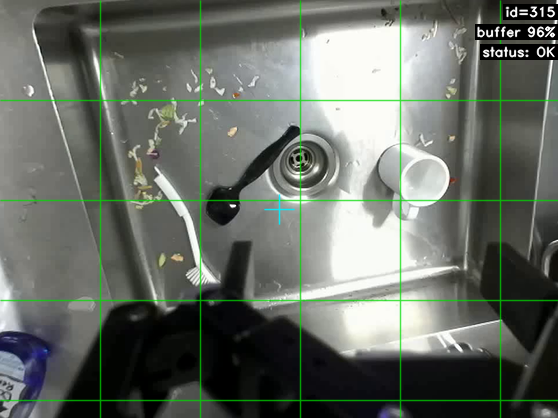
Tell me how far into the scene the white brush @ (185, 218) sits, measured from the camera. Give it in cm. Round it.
around 74 cm
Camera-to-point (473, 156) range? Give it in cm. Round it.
around 78 cm
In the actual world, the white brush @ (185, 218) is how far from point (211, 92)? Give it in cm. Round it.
around 22 cm
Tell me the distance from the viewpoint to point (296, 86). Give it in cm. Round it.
around 70 cm
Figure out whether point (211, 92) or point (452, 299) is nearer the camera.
point (211, 92)
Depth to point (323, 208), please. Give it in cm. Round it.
around 78 cm
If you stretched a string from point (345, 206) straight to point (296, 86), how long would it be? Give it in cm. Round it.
around 24 cm
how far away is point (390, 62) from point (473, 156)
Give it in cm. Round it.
around 23 cm
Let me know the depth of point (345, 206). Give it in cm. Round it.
around 79 cm
